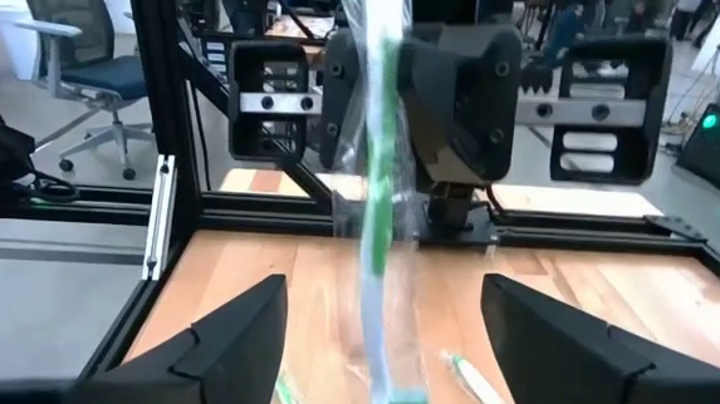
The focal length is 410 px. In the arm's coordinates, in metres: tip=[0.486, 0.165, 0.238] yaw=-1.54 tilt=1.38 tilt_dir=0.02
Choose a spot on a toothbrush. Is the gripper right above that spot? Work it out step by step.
Toothbrush: at (480, 388)
Going straight down, the gripper lands at: (390, 292)
Offset right in the image ~ 0.121 m
Offset up in the image ~ 0.154 m, ignoring height (the point only appears below the landing spot because of the viewpoint)
Image right, in the arm's axes = (cos(yaw), sin(yaw)) = (cos(-1.54), sin(-1.54)) = (0.031, -1.000)
Image up, in the arm's axes = (-sin(yaw), cos(yaw)) = (1.000, 0.031)
Move = offset right * image right + offset up * image up = 0.121 * (0.031, -1.000) + 0.154 * (1.000, 0.031) = (0.158, -0.116) m
Goal = tip + move = (0.486, 0.165) + (0.158, -0.116) = (0.644, 0.049) m
Length of the move = sqrt(0.158**2 + (-0.116)**2) = 0.196 m
Lined up (within 0.02 m)? 0.196 >= 0.02, so no
